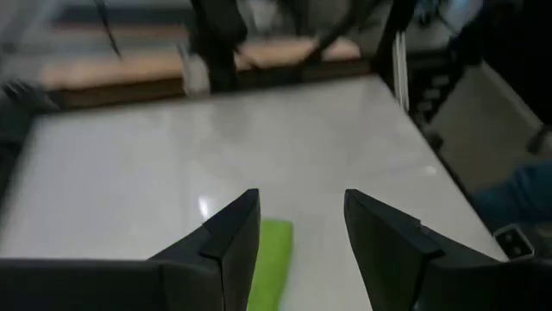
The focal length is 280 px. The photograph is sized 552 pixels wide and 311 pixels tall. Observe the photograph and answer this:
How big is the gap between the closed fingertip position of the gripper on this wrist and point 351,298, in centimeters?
30.2

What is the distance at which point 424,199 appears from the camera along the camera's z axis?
43.8 cm

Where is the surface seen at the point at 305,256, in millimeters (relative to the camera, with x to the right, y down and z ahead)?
(37, 132, 379)

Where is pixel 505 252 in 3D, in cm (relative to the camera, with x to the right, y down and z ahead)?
(32.8, 13.5, 39.8)

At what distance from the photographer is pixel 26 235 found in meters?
0.372

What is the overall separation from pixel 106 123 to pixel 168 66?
6.09 inches

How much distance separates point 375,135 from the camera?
50.6 centimetres

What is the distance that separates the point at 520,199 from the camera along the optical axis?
1.319ft

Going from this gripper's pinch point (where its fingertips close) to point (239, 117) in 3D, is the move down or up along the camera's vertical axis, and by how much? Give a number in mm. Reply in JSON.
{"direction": "up", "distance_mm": 95}

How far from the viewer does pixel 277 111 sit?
0.523m

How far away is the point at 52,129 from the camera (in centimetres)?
47.0

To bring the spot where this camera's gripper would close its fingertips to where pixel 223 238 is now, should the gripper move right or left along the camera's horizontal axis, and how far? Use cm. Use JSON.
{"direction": "left", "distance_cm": 2.3}

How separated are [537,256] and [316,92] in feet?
1.371

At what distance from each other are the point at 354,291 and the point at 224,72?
41.6 centimetres

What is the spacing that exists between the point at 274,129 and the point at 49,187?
1.179ft

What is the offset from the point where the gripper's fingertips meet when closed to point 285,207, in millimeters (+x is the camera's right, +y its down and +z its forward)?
(1, 54, 308)

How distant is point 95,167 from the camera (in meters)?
0.436

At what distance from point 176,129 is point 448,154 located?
0.487 meters

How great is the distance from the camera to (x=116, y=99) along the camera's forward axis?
515mm

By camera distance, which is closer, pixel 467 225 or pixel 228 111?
pixel 467 225

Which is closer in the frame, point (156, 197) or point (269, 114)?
point (156, 197)

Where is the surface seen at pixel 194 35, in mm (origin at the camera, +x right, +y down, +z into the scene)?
(-144, -211, 478)

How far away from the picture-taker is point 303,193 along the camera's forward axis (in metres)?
0.432

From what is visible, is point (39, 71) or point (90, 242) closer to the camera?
point (90, 242)

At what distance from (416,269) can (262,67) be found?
0.530 metres
